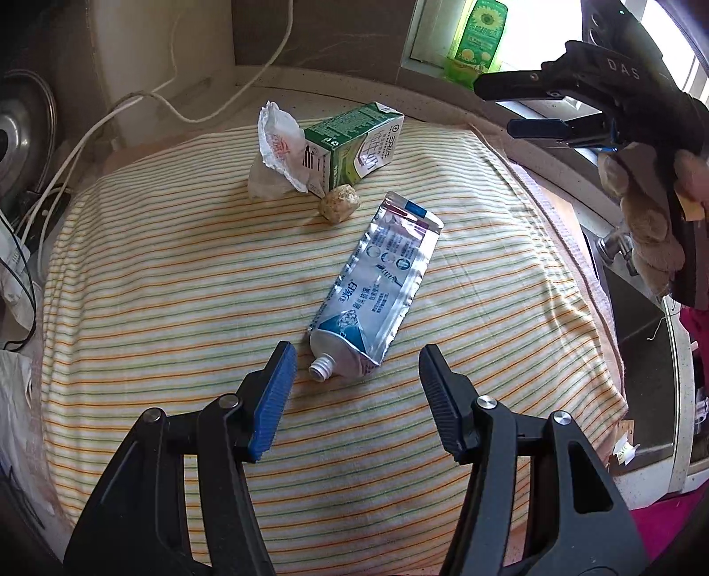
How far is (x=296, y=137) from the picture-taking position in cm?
19.8

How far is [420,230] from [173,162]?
0.287m

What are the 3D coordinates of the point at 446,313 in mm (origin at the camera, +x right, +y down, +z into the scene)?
(67, 24, 194)

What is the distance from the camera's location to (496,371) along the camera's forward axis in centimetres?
17.3

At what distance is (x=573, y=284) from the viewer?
22.4 cm

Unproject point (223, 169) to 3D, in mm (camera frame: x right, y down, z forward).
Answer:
(-141, -118, 249)

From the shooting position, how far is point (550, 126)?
0.512ft

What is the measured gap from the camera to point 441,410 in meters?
0.077

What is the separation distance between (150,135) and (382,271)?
0.410 meters

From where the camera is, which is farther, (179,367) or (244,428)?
(179,367)

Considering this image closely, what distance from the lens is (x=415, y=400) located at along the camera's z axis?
0.159 m

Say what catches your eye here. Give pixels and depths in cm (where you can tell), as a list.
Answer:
- green milk carton (359, 146): 21.9 cm
- crumpled white wrapper (275, 151): 19.5 cm
- tap (616, 244)
- striped cloth (177, 288): 18.0 cm

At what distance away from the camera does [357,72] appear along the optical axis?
372mm

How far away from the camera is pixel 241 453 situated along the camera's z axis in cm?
5.9

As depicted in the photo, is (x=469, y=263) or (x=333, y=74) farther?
(x=333, y=74)

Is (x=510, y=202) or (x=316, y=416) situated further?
(x=510, y=202)

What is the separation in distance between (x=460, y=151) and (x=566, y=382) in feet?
0.983

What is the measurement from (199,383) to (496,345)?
21.3 cm
